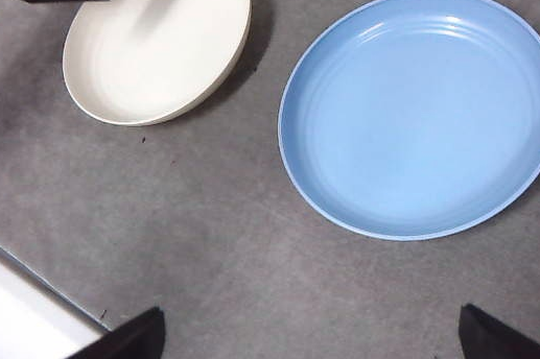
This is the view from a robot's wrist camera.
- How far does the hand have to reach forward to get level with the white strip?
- 239 mm.
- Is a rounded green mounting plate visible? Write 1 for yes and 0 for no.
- 0
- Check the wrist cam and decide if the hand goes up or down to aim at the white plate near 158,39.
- Up.
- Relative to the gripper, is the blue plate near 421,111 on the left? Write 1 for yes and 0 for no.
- 0
